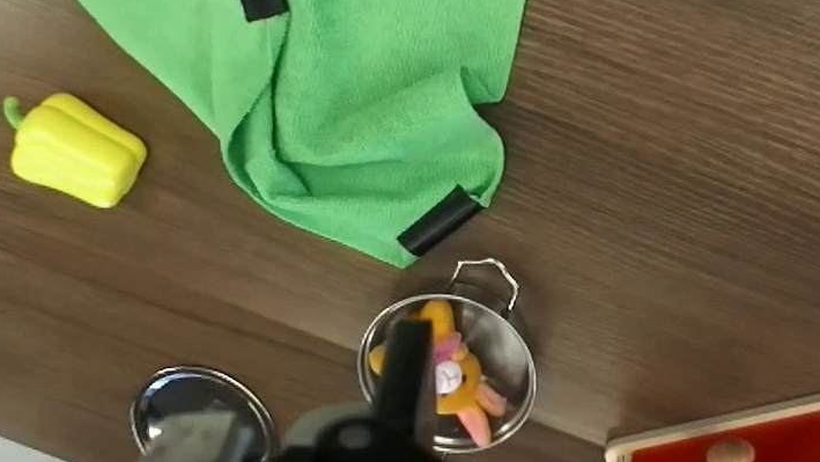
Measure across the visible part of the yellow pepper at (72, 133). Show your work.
Real size ≈ 5.1 cm
Opposite edges: (52, 189), (84, 102)
Size in pixels = sqrt((84 - 52)^2 + (189 - 102)^2) = 93 px
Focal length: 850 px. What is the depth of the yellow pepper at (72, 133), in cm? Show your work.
Distance from the camera = focal length * real size / size in pixels = 850 * 5.1 / 93 = 46.6 cm
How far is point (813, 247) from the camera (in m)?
0.44
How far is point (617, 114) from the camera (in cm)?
42.9
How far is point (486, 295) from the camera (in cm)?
47.3
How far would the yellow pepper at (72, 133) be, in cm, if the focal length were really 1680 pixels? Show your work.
Distance from the camera = focal length * real size / size in pixels = 1680 * 5.1 / 93 = 92.1 cm
